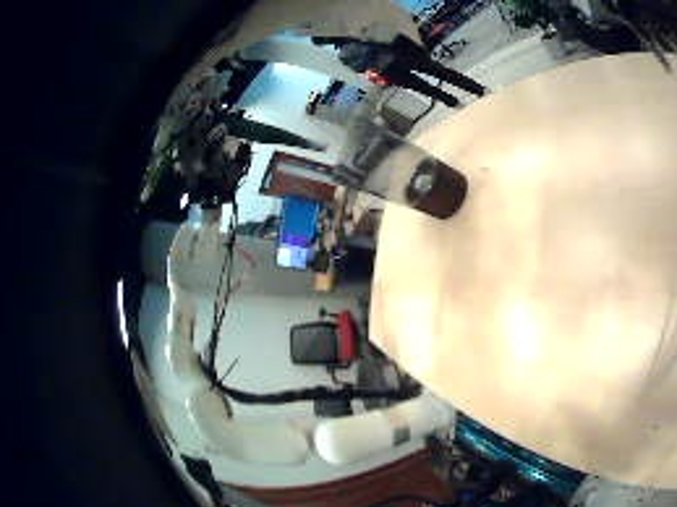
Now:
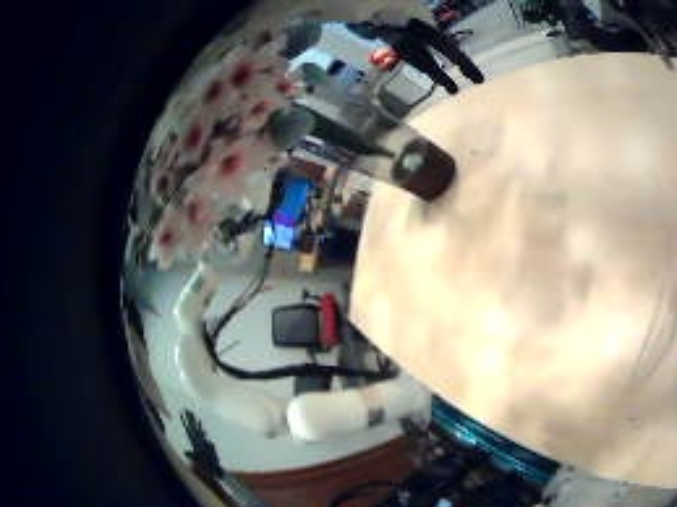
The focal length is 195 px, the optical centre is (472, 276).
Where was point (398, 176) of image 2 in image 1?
[411, 197]
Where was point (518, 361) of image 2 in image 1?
[542, 377]
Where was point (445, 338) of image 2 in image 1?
[467, 356]
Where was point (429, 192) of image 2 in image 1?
[444, 212]
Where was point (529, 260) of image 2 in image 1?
[547, 275]
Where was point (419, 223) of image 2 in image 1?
[435, 243]
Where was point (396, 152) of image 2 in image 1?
[406, 173]
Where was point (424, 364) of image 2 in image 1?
[448, 384]
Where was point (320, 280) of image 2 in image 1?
[336, 298]
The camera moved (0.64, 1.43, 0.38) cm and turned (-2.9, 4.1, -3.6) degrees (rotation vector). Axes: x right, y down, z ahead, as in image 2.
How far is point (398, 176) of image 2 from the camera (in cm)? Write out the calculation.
In image 1: (411, 197)
Lens distortion: too large to triangulate
Depth by eye ≈ 32.3 cm
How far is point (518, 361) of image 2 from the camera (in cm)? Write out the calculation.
In image 1: (542, 377)
Lens distortion: too large to triangulate
Depth by eye ≈ 27.1 cm
